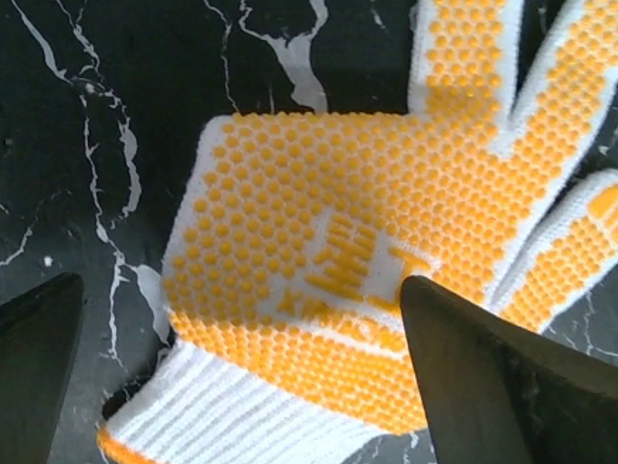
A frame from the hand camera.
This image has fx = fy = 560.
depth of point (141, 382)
~17.4cm
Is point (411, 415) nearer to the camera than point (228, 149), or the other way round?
point (228, 149)
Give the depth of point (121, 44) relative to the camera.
~14.1cm
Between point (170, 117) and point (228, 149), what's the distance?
~2.7cm
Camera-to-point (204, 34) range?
~14.5cm
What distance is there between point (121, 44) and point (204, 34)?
~2.2cm
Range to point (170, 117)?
~15.0cm
